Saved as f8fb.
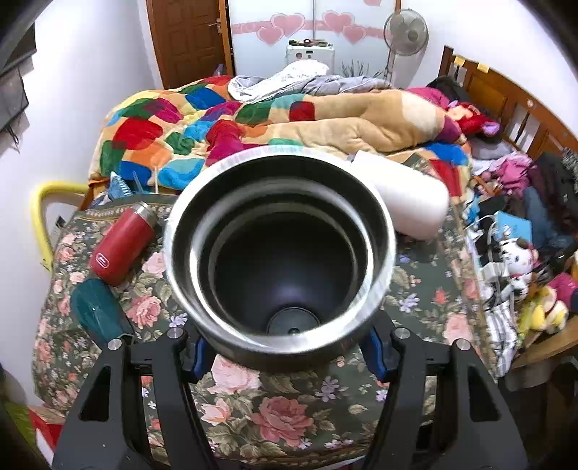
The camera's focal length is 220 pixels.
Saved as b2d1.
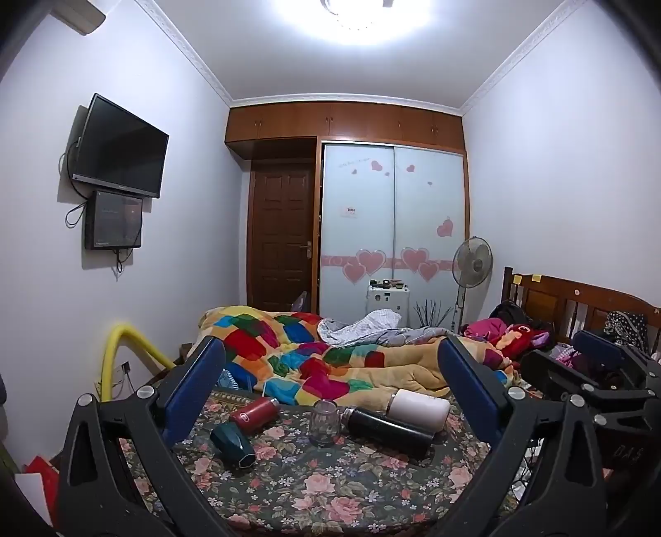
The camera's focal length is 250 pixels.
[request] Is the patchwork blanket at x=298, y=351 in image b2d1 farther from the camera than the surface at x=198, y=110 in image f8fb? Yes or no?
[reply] yes
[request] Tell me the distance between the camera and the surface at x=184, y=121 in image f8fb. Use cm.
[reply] 65.6 cm
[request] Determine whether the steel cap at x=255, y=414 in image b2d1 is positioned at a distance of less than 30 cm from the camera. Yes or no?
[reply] no
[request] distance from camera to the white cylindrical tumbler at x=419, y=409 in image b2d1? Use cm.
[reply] 46.7 cm
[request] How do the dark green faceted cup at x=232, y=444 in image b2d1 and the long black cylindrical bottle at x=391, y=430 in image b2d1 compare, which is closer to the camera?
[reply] the dark green faceted cup
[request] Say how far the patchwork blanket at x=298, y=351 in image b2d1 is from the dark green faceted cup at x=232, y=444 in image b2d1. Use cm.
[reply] 72.8 cm
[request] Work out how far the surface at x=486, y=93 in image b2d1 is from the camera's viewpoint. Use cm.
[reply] 162.8 cm
